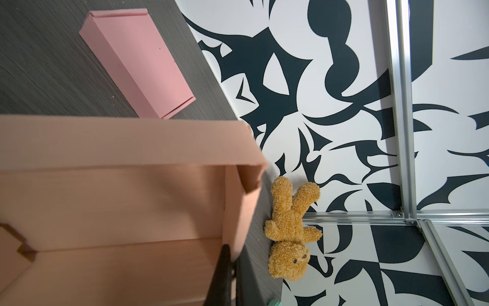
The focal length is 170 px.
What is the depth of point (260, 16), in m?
0.425
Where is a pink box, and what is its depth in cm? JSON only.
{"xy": [121, 35], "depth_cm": 25.0}
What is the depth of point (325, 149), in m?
0.581
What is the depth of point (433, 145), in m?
0.463
